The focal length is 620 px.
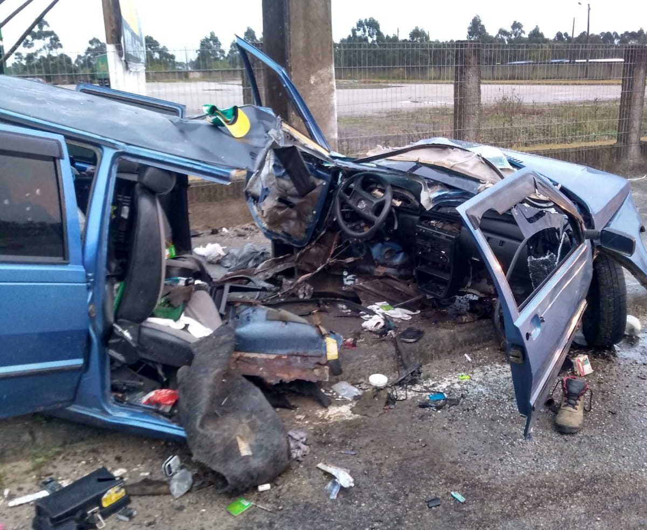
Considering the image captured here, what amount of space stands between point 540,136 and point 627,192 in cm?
568

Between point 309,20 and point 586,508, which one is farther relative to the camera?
point 309,20

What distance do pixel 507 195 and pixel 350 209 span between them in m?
1.77

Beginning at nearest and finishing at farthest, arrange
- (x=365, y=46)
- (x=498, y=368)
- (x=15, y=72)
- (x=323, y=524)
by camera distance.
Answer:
(x=323, y=524), (x=498, y=368), (x=15, y=72), (x=365, y=46)

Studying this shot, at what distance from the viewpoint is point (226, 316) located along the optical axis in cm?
404

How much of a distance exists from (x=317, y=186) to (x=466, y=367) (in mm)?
1812

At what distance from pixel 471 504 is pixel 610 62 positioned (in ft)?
32.3

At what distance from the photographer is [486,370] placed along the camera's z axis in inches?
167

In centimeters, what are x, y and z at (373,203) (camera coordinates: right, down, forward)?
(37, -45, 454)

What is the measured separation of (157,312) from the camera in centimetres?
346

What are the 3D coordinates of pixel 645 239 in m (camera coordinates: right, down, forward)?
(3.57, -0.28, 6.86)

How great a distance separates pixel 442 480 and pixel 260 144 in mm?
2132

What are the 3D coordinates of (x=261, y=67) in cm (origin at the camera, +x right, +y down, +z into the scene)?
(-75, -241, 752)

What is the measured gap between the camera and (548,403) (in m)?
3.76

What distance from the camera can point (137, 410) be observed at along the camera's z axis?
3.11m

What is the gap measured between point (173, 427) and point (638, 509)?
224cm

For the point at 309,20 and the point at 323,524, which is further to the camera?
the point at 309,20

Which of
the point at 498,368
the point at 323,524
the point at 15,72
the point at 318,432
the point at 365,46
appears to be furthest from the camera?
the point at 365,46

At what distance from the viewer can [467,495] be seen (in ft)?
9.77

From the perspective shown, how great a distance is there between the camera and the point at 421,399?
12.7 feet

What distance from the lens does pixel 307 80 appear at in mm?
7355

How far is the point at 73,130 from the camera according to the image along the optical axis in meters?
2.96

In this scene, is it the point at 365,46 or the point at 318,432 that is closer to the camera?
the point at 318,432
